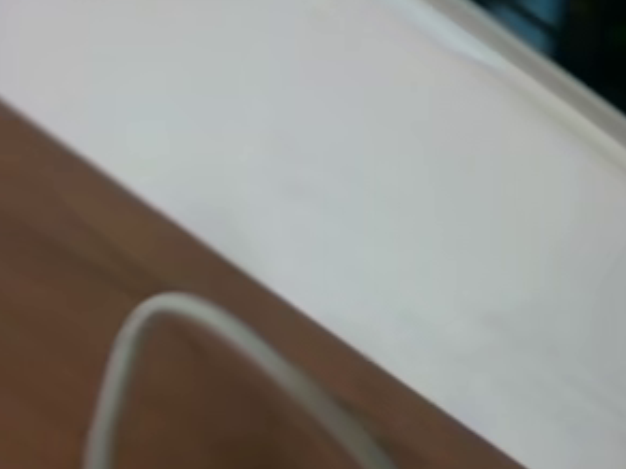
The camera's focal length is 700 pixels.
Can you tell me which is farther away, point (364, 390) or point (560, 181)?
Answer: point (364, 390)
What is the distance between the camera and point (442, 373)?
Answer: approximately 754 millimeters
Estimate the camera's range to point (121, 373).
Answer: approximately 661 millimeters
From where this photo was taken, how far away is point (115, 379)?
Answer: approximately 656 millimeters
